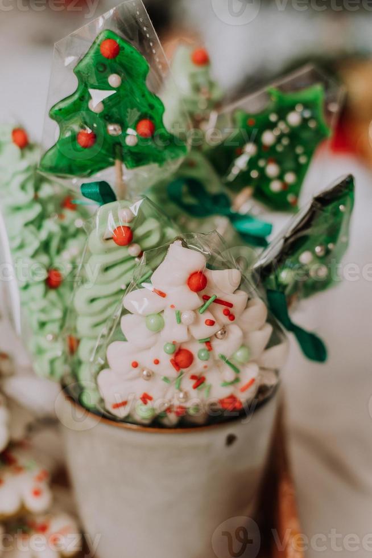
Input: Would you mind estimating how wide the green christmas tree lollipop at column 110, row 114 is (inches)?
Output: It's about 2.3in across.
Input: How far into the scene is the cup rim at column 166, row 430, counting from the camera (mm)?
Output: That's 304mm.
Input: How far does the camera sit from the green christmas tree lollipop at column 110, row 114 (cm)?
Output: The camera is 31.5cm from the green christmas tree lollipop at column 110, row 114.
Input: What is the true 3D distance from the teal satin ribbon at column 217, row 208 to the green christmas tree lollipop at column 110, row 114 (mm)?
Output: 81mm
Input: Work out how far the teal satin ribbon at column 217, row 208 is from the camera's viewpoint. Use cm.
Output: Depth: 37.1cm.
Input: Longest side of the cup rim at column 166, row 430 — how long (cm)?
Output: Approximately 8.6cm.
